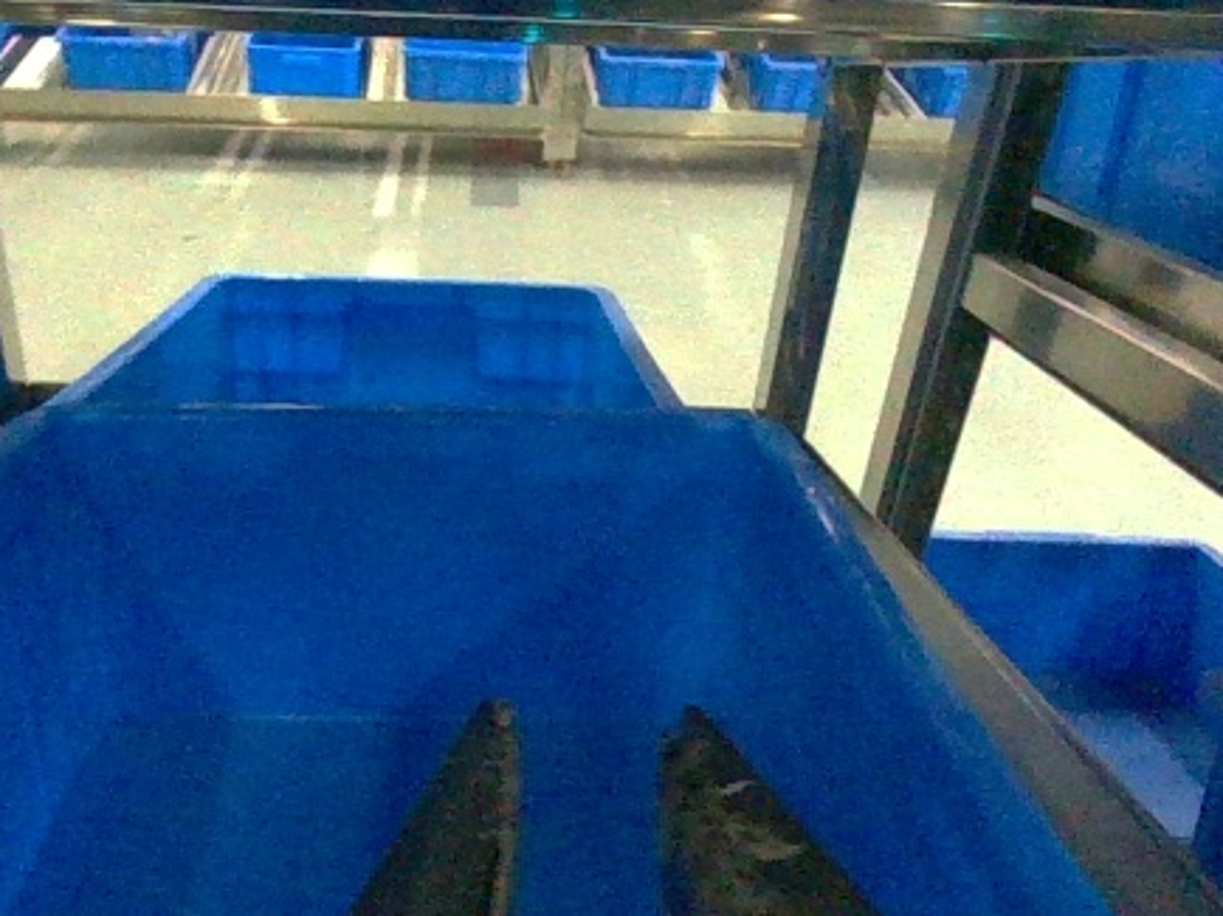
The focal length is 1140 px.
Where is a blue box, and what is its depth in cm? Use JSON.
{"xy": [249, 339], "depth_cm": 92.8}
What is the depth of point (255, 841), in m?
0.487
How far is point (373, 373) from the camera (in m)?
0.950
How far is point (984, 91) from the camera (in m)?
0.792
